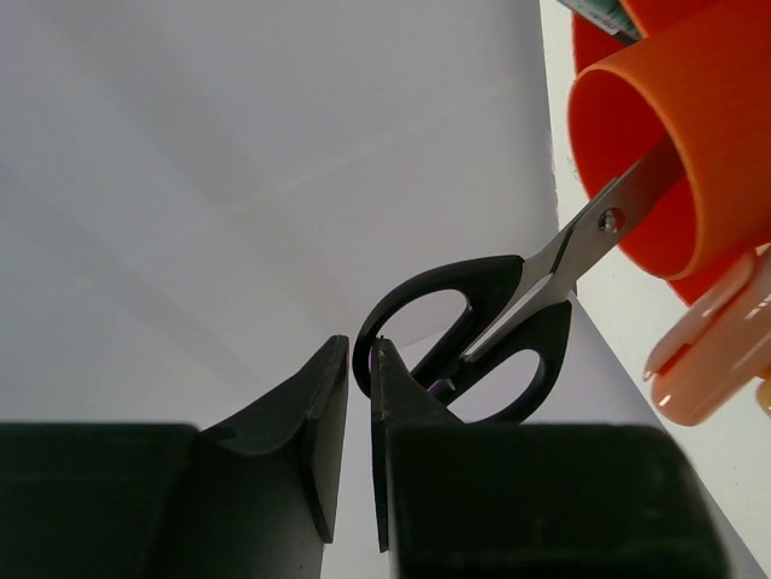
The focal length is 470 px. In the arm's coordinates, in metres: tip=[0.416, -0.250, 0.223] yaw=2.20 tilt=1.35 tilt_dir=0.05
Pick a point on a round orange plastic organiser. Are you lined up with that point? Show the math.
Round orange plastic organiser: pixel (694, 83)
Going straight down, the gripper lands at: (476, 302)
Gap right in the picture ≈ -0.040 m (measured in the arm's xy plane; from this camera angle, the point appears right of the landing spot)
Gap up in the picture ≈ 0.034 m
Picture right, in the arm's axes = (cos(yaw), sin(yaw)) = (cos(2.20), sin(2.20)) = (-0.589, 0.808)
Picture up, in the arm's axes = (-sin(yaw), cos(yaw)) = (-0.808, -0.589)
Move = gap right · picture right + gap up · picture up = -0.040 · (-0.589, 0.808) + 0.034 · (-0.808, -0.589) = (-0.004, -0.052) m
New position = tip + move = (0.416, -0.250) + (-0.004, -0.052) = (0.412, -0.302) m
Length of the move = √((-0.004)² + (-0.052)²) = 0.052 m
Lined up (within 0.02 m)? 0.052 ≥ 0.02, so no
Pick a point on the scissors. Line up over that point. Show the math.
Scissors: pixel (494, 284)
Going straight down, the gripper lands at: (476, 302)
Gap right in the picture ≈ -0.002 m
Gap up in the picture ≈ -0.005 m (measured in the arm's xy plane; from this camera angle, the point appears above the landing spot)
Picture right, in the arm's axes = (cos(yaw), sin(yaw)) = (cos(2.20), sin(2.20)) = (-0.589, 0.808)
Picture up, in the arm's axes = (-sin(yaw), cos(yaw)) = (-0.808, -0.589)
Move = gap right · picture right + gap up · picture up = -0.002 · (-0.589, 0.808) + (-0.005) · (-0.808, -0.589) = (0.005, 0.001) m
New position = tip + move = (0.416, -0.250) + (0.005, 0.001) = (0.421, -0.249) m
Length of the move = √(0.005² + 0.001²) = 0.005 m
Lined up before moving (within 0.02 m)? 0.005 < 0.02, so yes
